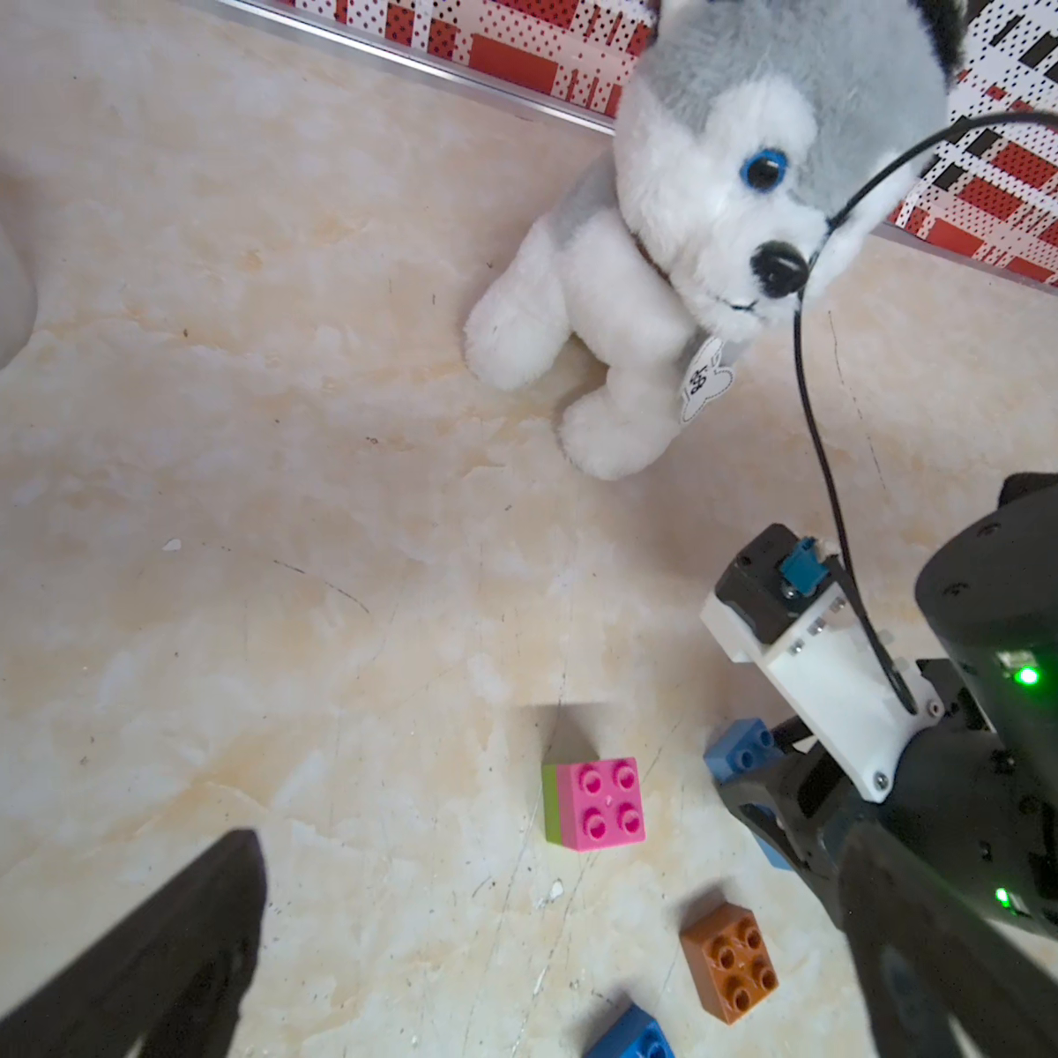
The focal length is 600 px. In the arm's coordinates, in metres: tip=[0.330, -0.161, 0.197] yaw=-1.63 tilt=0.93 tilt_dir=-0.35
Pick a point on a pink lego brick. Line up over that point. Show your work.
Pink lego brick: pixel (601, 809)
Spot straight below the gripper: (394, 820)
Error right in the picture ≈ 0.080 m
Error up in the picture ≈ 0.004 m
Picture right, in the arm's axes = (cos(yaw), sin(yaw)) = (cos(-1.63), sin(-1.63)) = (-0.059, -0.998)
Picture up, in the arm's axes = (-sin(yaw), cos(yaw)) = (0.998, -0.059)
Move = error right × picture right + error up × picture up = 0.080 × (-0.059, -0.998) + 0.004 × (0.998, -0.059) = (-0.001, -0.080) m
Target = tip + move = (0.330, -0.161) + (-0.001, -0.080) = (0.329, -0.241) m
Distance to move = √((-0.001)² + (-0.080)²) = 0.080 m
Lined up before the move (within 0.02 m)? 0.080 ≥ 0.02, so no
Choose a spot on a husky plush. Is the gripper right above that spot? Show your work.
Husky plush: pixel (778, 97)
Spot straight below the gripper: (394, 820)
Error right in the picture ≈ 0.073 m
Error up in the picture ≈ 0.198 m
Picture right, in the arm's axes = (cos(yaw), sin(yaw)) = (cos(-1.63), sin(-1.63)) = (-0.059, -0.998)
Picture up, in the arm's axes = (-sin(yaw), cos(yaw)) = (0.998, -0.059)
Move = error right × picture right + error up × picture up = 0.073 × (-0.059, -0.998) + 0.198 × (0.998, -0.059) = (0.193, -0.085) m
Target = tip + move = (0.330, -0.161) + (0.193, -0.085) = (0.523, -0.246) m
Distance to move = √(0.193² + (-0.085)²) = 0.211 m
Lined up (within 0.02 m)? 0.211 ≥ 0.02, so no
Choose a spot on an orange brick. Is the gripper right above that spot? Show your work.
Orange brick: pixel (725, 945)
Spot straight below the gripper: (394, 820)
Error right in the picture ≈ 0.146 m
Error up in the picture ≈ -0.048 m
Picture right, in the arm's axes = (cos(yaw), sin(yaw)) = (cos(-1.63), sin(-1.63)) = (-0.059, -0.998)
Picture up, in the arm's axes = (-sin(yaw), cos(yaw)) = (0.998, -0.059)
Move = error right × picture right + error up × picture up = 0.146 × (-0.059, -0.998) + (-0.048) × (0.998, -0.059) = (-0.057, -0.143) m
Target = tip + move = (0.330, -0.161) + (-0.057, -0.143) = (0.273, -0.304) m
Distance to move = √((-0.057)² + (-0.143)²) = 0.154 m
Lined up (within 0.02 m)? 0.154 ≥ 0.02, so no
